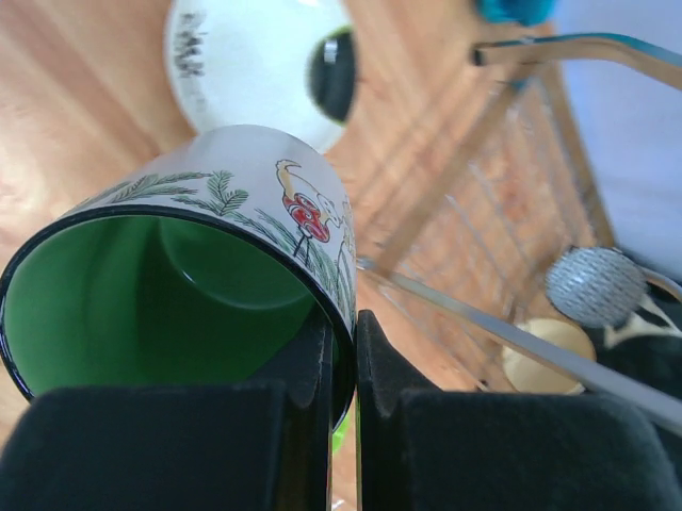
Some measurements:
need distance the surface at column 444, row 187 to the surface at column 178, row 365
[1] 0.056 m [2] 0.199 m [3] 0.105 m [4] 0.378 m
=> 4
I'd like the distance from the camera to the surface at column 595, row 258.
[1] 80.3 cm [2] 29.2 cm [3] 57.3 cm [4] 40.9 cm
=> 3
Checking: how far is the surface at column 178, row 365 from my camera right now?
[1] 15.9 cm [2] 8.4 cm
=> 1
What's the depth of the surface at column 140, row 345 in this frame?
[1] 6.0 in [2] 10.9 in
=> 1
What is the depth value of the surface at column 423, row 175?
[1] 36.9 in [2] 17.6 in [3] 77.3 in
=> 2
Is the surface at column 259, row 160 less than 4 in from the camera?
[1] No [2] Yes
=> 1
